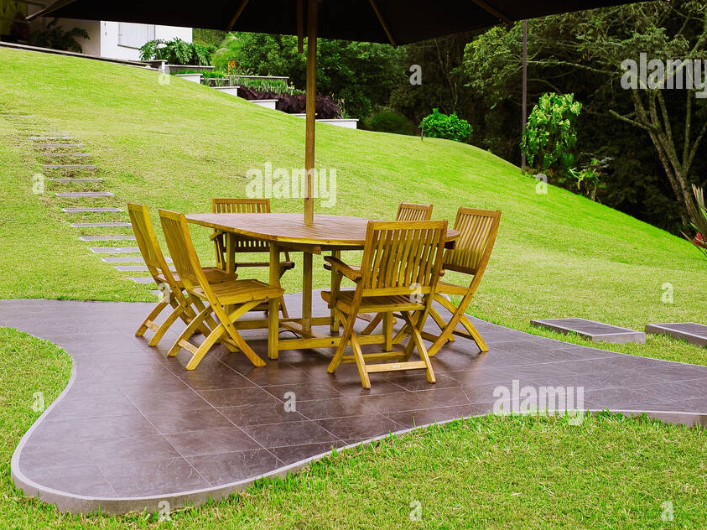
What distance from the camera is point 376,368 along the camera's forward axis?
538cm

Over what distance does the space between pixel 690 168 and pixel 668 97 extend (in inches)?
114

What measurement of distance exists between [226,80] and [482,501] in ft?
89.7

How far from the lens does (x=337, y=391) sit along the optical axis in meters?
5.15

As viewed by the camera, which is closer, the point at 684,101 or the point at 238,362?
the point at 238,362

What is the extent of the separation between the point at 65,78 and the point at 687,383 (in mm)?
21293

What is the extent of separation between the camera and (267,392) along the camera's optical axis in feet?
16.5

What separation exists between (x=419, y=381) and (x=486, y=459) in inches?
53.5

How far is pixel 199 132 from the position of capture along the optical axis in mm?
19245

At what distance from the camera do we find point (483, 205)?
18320 millimetres

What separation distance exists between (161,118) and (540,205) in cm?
1020

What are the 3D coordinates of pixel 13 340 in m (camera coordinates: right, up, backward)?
(-2.66, -0.59, -6.12)

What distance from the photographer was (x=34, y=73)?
22.6 metres

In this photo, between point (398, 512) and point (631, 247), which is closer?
point (398, 512)

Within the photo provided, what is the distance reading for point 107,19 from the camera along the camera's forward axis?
6144 mm

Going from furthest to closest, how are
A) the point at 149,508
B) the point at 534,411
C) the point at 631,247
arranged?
1. the point at 631,247
2. the point at 534,411
3. the point at 149,508

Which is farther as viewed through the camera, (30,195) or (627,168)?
(627,168)

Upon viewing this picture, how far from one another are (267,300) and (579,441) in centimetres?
248

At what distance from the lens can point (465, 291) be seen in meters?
6.35

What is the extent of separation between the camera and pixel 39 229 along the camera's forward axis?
471 inches

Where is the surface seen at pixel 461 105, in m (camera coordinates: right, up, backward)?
(5.67, 8.43, -42.26)

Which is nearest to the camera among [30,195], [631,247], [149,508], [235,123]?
[149,508]

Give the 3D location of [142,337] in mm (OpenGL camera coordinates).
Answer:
(-1715, -589, -6400)
